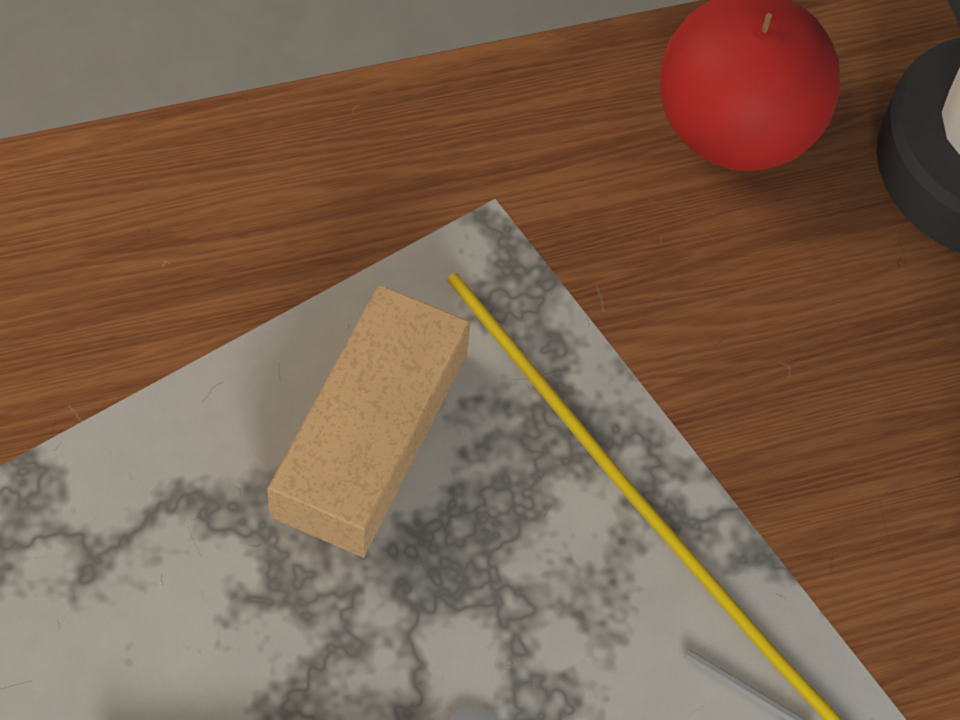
Operator: Please identify which of the surface at x=880, y=121 and the box located at x=369, y=421 is nearest the camera.
Robot: The box located at x=369, y=421.
Operator: Estimate how far from the lens the surface at x=329, y=415 is.
Robot: Approximately 81.1 cm.
Operator: Depth reading at the surface at x=765, y=81?
Robot: Approximately 85.6 cm.
Operator: I want the one farther from the camera, the surface at x=668, y=0 or the surface at x=773, y=73.
Robot: The surface at x=668, y=0.
Operator: whats closer to the camera the surface at x=469, y=294 or the surface at x=287, y=3
Robot: The surface at x=469, y=294.
